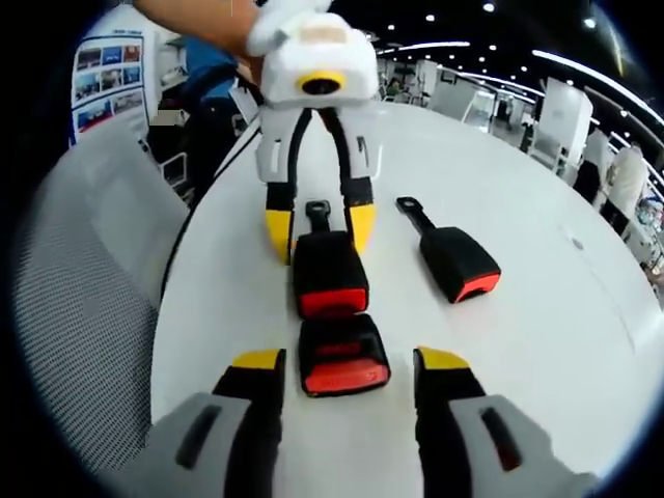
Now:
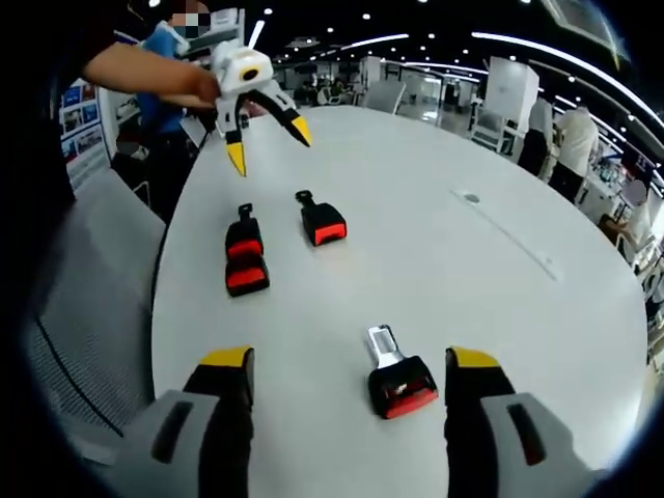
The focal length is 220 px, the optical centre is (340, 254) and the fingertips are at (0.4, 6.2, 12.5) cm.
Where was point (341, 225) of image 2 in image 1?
[494, 274]
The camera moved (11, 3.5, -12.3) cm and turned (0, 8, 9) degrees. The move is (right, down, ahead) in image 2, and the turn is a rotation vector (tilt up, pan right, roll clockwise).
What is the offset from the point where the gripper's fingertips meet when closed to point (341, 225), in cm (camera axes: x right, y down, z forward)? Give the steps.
Same point in image 1: (494, 274)
Lens distortion: too large to triangulate
Depth ~ 29.1 cm
Right of the camera = (x - centre x) * depth / focal length = (341 - 340) * 29.1 / 220 = 0.1 cm
Down from the camera = (y - centre y) * depth / focal length = (225 - 254) * 29.1 / 220 = -3.8 cm
Offset = (right, down, depth) - fingertips = (0.1, -3.8, 29.1) - (0.4, 6.2, 12.5) = (-0.3, -10.0, 16.6) cm
Would the fingertips close on that exact spot? no
